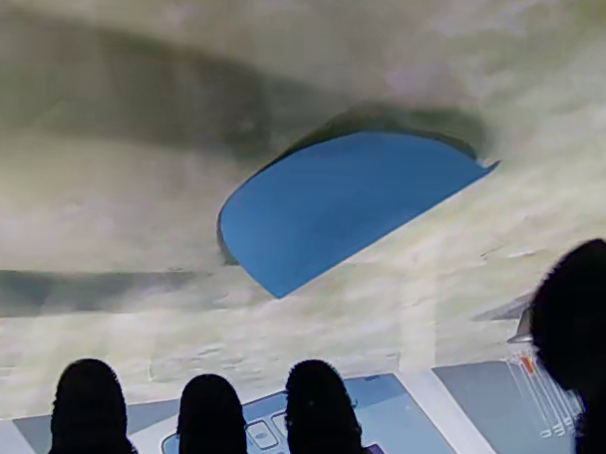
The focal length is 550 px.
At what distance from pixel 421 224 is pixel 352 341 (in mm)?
191

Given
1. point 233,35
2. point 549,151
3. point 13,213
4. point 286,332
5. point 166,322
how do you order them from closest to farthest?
point 233,35 < point 13,213 < point 549,151 < point 166,322 < point 286,332

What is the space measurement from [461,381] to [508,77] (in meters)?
0.664

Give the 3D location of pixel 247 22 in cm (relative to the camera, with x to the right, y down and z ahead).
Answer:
(-1.0, -3.4, 9.2)

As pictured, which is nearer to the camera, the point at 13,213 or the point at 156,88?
the point at 156,88

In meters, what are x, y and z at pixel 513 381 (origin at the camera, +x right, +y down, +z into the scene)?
(0.292, 0.221, 0.808)

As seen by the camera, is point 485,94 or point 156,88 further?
point 485,94

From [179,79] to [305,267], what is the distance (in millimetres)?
83

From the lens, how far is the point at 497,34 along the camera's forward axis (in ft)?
0.381

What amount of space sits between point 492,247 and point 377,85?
15.2 cm

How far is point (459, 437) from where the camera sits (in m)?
0.674

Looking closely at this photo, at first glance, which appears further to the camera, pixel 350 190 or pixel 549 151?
pixel 549 151

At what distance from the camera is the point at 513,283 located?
331mm

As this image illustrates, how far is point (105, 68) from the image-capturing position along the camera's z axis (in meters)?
0.091

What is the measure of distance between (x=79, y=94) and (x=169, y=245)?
0.241 ft

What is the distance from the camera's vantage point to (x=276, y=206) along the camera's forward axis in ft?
0.485

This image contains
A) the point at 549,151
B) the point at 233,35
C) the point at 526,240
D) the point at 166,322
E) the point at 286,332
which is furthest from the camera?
the point at 286,332

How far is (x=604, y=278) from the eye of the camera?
7.8 cm

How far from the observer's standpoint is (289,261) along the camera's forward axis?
16.5 centimetres

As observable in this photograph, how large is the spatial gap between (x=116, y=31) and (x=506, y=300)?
0.337m

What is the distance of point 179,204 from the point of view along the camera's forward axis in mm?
140

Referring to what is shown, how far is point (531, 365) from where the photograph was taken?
0.862m

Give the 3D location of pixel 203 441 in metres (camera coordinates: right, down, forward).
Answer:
(-0.025, 0.054, 0.132)
